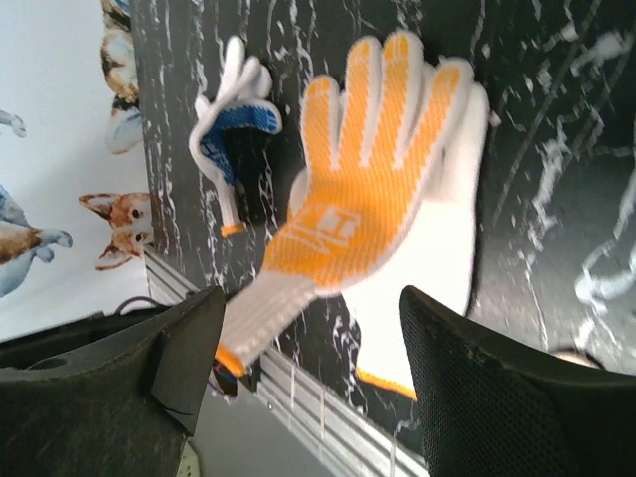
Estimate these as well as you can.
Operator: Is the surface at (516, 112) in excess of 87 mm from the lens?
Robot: Yes
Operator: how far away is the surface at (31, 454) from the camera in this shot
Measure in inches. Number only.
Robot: 2.1
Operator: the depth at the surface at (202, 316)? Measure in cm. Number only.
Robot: 11.9
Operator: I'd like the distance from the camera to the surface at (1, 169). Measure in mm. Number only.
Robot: 588
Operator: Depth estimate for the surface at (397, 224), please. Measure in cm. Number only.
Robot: 22.3
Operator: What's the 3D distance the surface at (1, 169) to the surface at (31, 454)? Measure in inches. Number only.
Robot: 27.9
